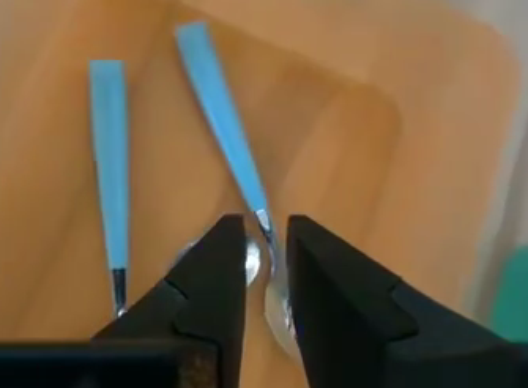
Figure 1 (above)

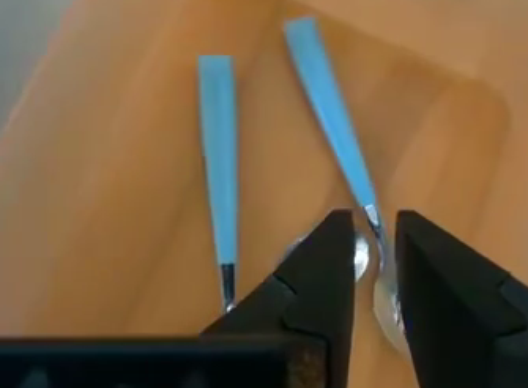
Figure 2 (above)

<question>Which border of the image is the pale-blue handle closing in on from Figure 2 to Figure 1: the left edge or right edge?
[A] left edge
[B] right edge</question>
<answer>[A]</answer>
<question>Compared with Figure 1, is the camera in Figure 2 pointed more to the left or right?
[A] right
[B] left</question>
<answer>[B]</answer>
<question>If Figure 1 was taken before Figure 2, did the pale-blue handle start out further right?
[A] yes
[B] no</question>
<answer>[B]</answer>
